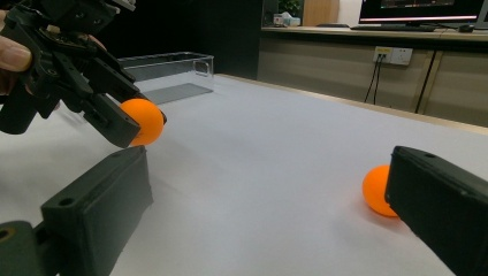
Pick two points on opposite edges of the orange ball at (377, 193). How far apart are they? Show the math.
True size ≈ 3.5 cm
Opposite edges: (374, 168), (381, 214)
Apparent size = sqrt((381 - 374)^2 + (214 - 168)^2) = 47 px
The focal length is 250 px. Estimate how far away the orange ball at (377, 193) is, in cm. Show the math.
Depth = focal length * true size / apparent size = 250 * 3.5 / 47 = 18.6 cm
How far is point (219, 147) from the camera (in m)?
0.31
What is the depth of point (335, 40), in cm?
149.7
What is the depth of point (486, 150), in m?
0.30
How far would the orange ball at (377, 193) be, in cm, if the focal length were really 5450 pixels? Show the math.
Depth = focal length * true size / apparent size = 5450 * 3.5 / 47 = 405.9 cm
